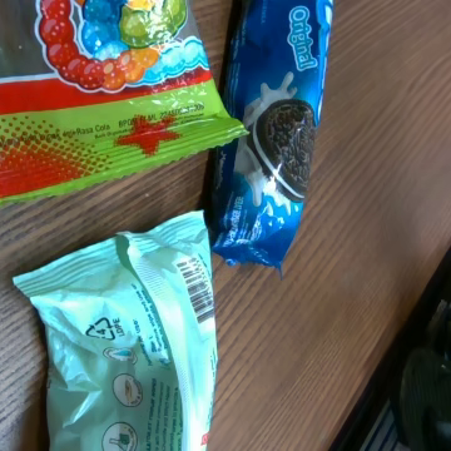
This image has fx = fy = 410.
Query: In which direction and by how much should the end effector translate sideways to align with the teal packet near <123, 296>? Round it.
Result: left: 2 cm
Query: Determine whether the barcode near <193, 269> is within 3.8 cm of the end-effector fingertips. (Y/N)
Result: N
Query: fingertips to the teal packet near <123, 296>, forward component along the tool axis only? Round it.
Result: 4 cm
